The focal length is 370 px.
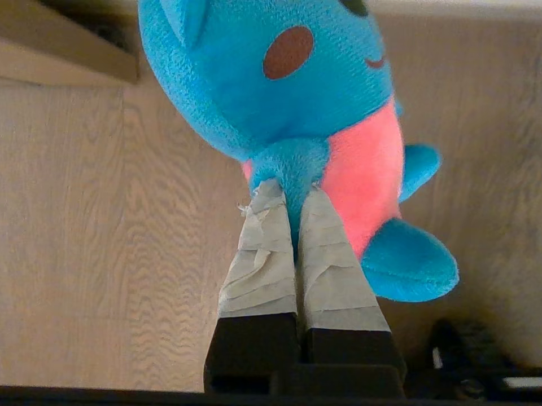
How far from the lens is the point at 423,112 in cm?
60.5

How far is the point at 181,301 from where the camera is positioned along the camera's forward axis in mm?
647

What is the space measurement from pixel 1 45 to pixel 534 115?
2.378 feet

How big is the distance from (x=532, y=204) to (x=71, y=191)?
78.3 cm

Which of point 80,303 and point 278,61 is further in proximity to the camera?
point 80,303

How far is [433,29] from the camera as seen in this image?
58.1 cm

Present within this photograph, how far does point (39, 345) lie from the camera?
0.664 metres

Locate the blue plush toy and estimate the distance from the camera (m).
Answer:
[297, 91], 0.131 m

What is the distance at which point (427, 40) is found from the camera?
0.584 metres

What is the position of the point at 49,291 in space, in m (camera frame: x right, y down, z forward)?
(-0.400, 0.161, 0.636)

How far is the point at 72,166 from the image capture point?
23.16 inches

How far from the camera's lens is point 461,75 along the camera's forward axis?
1.957 ft

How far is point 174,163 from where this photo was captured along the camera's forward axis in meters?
0.596

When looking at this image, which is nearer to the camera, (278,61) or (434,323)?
(278,61)

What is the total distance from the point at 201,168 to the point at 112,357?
1.333 feet

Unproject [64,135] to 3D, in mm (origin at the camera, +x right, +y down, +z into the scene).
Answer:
(-336, -110, 578)

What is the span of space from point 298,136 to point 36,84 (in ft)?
1.845
